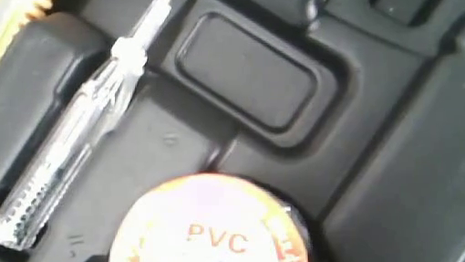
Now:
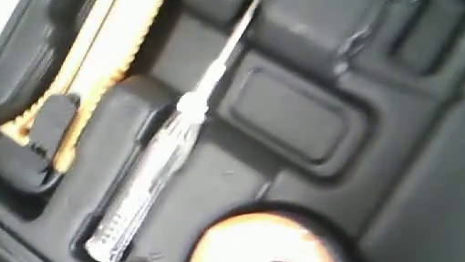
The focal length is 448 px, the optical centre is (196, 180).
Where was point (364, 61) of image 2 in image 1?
[337, 7]
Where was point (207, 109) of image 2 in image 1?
[146, 60]
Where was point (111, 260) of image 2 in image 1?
[19, 245]
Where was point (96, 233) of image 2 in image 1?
[1, 211]
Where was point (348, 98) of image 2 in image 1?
[318, 52]
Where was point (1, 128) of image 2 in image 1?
out of view
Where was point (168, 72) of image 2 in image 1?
[101, 14]
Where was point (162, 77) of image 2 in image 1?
[94, 19]
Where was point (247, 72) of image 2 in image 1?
[199, 18]
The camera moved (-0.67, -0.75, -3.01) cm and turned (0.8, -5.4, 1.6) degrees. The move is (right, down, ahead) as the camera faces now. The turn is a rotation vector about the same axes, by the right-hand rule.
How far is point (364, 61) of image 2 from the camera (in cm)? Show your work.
In image 1: (337, 7)
Lens distortion: small
With the camera's turn undone = (337, 7) rotated by (-0.8, 5.4, -1.6) degrees = (379, 4)
Shift in y = 4 − 61 = -57 px
Pixels from centre = 4 − 180 = -176 px
Depth = (focal length × move down − pixels from centre × move ahead) / shift = (448 × (-0.75) − (-176) × (-3.01)) / (-57) = (-336 − 529.76) / (-57) = -865.76 / (-57) = 15.2 cm
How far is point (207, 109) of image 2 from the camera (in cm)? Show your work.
In image 1: (146, 60)
Lens distortion: small
With the camera's turn undone = (146, 60) rotated by (-0.8, 5.4, -1.6) degrees = (185, 68)
Shift in y = 68 − 109 = -41 px
Pixels from centre = 68 − 180 = -112 px
Depth = (focal length × move down − pixels from centre × move ahead) / shift = (448 × (-0.75) − (-112) × (-3.01)) / (-41) = (-336 − 337.12) / (-41) = -673.12 / (-41) = 16.4 cm
